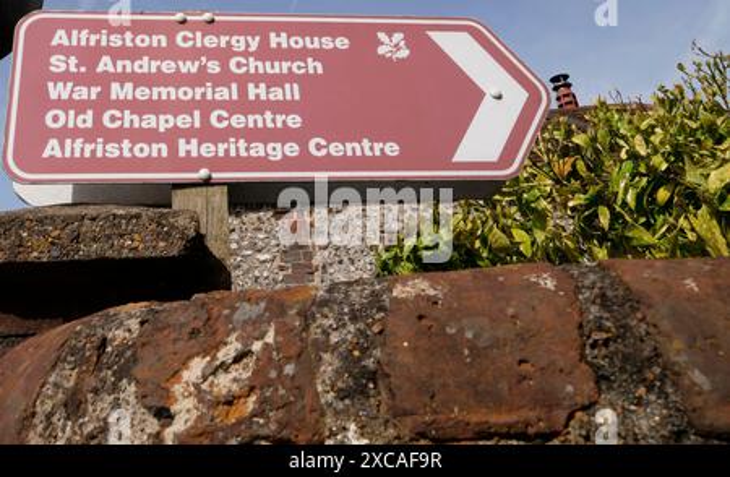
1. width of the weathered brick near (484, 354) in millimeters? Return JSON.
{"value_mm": 85}
